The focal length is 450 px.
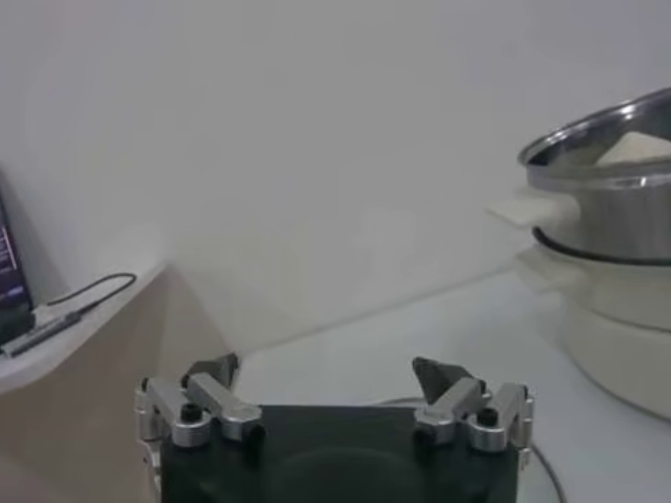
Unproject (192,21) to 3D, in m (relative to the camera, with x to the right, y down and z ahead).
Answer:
(-0.207, -0.331, 0.634)

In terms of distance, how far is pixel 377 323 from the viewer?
70.8cm

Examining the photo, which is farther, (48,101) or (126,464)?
(126,464)

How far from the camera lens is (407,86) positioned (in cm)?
66.1

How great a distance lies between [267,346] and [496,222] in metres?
0.423

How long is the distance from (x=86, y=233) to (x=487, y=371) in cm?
63.3

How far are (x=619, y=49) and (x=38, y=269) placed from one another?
37.45 inches

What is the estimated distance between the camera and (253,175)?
2.267 ft

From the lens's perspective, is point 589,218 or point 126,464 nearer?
point 589,218

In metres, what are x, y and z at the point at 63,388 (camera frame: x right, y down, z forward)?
(-0.493, 0.248, 0.779)

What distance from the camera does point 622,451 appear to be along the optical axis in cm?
36.6

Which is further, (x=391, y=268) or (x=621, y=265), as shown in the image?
(x=391, y=268)

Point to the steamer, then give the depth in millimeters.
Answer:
(649, 274), 321 millimeters

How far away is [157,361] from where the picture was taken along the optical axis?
2.521 feet

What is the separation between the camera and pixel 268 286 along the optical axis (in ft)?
2.414

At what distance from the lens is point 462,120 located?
67.3 centimetres

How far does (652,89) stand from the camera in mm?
657

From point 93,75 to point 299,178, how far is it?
0.346m
